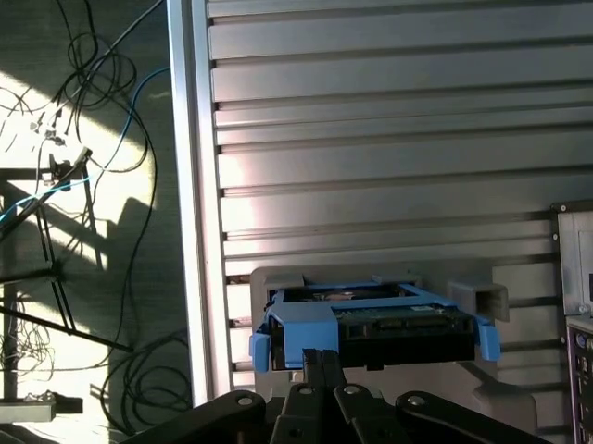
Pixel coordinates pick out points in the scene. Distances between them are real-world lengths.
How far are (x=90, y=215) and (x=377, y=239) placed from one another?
1.108 m

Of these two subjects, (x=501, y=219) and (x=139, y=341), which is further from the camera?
(x=139, y=341)

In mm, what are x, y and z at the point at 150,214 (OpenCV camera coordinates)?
(-466, -41, 1168)

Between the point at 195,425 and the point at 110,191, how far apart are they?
4.019ft

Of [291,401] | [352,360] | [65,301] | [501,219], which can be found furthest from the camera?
[65,301]

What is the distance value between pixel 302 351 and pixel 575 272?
0.929 ft

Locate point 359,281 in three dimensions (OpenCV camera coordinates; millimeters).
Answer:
(55, 48, 320)

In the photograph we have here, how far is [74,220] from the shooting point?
1162 mm

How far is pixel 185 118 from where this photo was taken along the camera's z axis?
0.331m

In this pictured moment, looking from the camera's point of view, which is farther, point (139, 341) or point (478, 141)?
point (139, 341)

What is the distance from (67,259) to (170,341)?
424 mm

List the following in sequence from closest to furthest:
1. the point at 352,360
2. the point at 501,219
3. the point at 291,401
the point at 291,401 < the point at 352,360 < the point at 501,219

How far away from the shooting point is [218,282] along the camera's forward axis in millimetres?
332

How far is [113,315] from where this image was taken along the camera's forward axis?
3.811ft

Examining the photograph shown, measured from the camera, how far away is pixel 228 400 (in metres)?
0.105

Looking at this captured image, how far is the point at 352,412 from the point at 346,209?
0.245m

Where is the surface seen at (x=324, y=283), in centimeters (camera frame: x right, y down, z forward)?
(2.5, 5.1, 32.8)

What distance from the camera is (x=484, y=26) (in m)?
0.336

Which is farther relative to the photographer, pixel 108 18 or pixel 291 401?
pixel 108 18

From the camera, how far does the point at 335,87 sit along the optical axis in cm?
33.5

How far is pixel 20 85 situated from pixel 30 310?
0.716m

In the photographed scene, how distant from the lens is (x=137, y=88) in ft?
3.823

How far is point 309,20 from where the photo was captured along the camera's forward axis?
335mm
